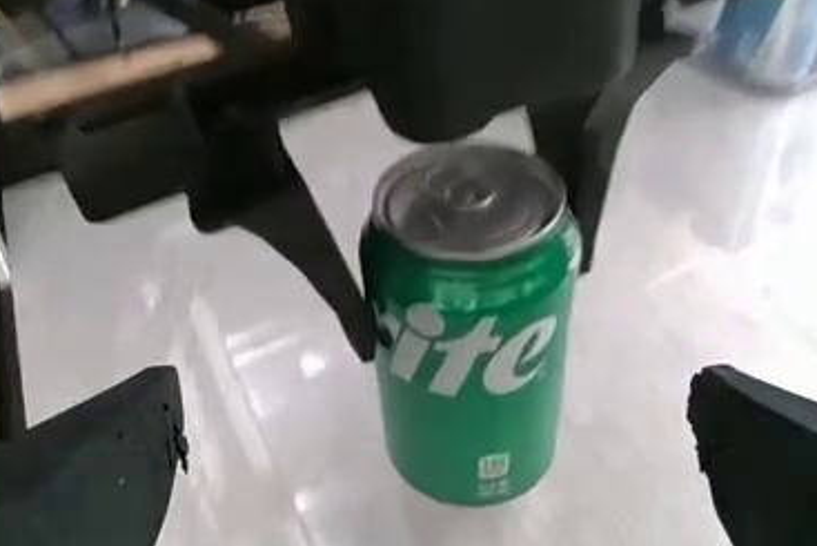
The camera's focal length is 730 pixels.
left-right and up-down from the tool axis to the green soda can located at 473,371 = 1.7 centimeters right, 4.2 centimeters down
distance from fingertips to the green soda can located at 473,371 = 9.8 centimeters
